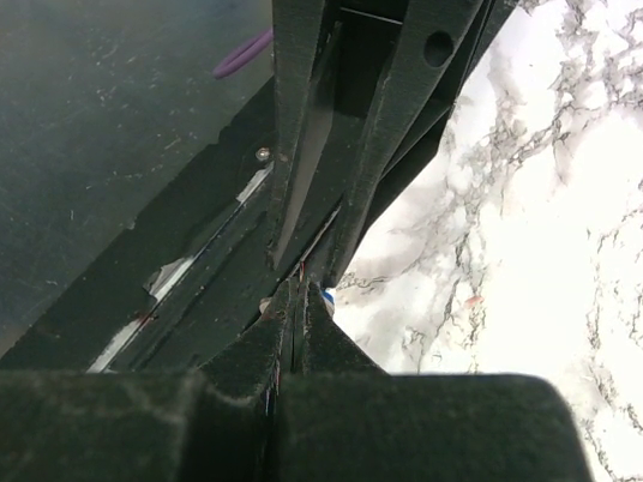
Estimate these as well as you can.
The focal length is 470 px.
the surface at (253, 332) vs the surface at (366, 323) farther ... surface at (366, 323)
the surface at (58, 360) vs the surface at (170, 37) farther ... surface at (170, 37)
the surface at (462, 155) vs the surface at (394, 91) farther ... surface at (462, 155)
the surface at (361, 368) range from camera (cm) ... 8.1
d(the surface at (361, 368), the surface at (170, 37)) (cm) ... 48.5
